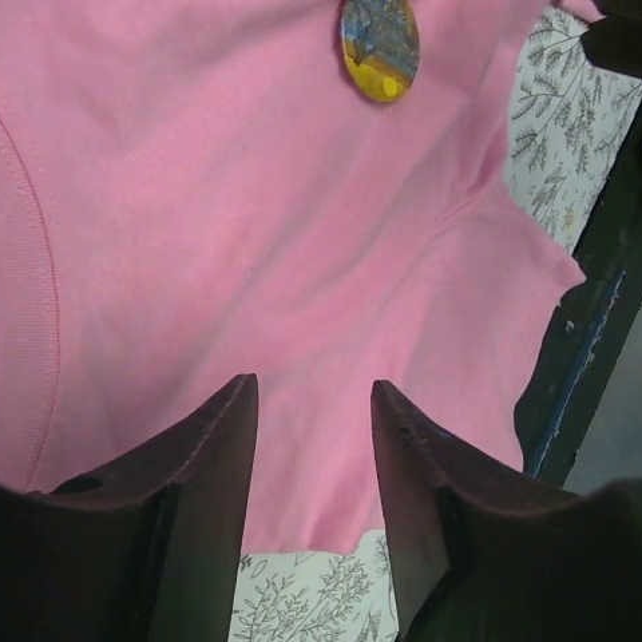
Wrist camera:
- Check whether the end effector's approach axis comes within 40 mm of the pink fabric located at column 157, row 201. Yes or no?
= No
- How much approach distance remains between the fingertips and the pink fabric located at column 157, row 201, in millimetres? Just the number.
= 52
